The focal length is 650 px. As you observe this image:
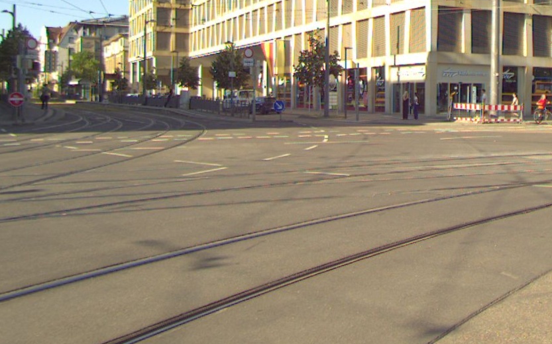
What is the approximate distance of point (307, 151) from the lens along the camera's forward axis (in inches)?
586

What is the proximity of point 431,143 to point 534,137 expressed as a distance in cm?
485

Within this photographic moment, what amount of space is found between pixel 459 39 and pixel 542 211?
123ft

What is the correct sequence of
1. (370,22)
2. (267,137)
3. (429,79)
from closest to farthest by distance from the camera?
(267,137) → (429,79) → (370,22)

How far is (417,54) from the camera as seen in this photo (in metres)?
43.1

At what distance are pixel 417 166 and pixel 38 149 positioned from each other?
8.64m

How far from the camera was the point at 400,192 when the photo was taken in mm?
9223

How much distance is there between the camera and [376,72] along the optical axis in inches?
1944

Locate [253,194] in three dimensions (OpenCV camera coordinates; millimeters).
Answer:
(-279, 277, 9045)

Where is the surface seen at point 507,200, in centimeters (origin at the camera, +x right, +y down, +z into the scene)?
(307, 39, 844)

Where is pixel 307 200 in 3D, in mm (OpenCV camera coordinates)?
(421, 346, 8485)

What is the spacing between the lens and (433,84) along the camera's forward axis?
42.4 m

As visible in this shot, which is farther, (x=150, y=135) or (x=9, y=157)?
(x=150, y=135)

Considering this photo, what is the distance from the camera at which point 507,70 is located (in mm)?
44972

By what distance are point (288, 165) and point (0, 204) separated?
5.22 metres

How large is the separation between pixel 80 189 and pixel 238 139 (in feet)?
29.9

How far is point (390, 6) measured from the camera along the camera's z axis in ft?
154

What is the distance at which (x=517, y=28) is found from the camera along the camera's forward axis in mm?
44694

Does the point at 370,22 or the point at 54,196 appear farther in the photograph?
the point at 370,22

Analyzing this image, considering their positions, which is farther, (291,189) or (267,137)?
(267,137)

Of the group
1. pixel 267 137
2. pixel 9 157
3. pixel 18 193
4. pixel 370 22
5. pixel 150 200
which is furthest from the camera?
pixel 370 22

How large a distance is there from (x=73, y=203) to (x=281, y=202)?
255cm

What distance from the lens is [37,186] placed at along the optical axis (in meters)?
9.94
